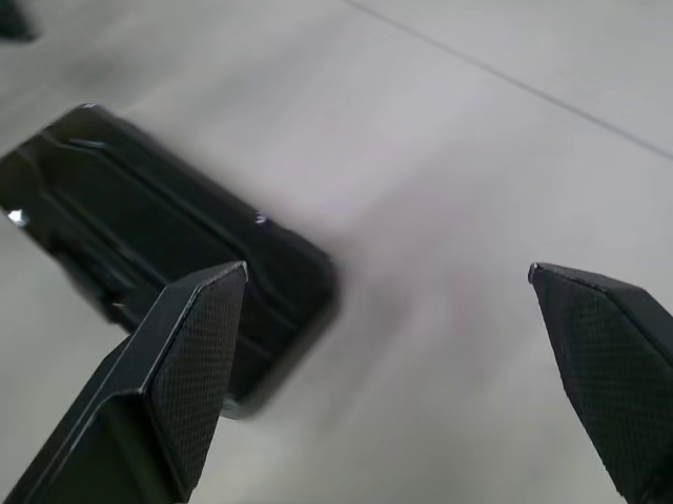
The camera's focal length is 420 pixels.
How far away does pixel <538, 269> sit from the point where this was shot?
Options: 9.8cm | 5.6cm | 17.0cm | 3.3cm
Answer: 9.8cm
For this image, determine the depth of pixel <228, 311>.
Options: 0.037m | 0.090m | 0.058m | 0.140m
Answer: 0.090m
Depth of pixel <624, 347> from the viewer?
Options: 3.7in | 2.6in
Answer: 2.6in
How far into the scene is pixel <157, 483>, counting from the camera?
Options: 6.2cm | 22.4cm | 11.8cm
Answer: 6.2cm
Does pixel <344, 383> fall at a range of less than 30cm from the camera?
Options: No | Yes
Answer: Yes
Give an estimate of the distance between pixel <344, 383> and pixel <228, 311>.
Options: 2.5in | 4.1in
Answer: 4.1in
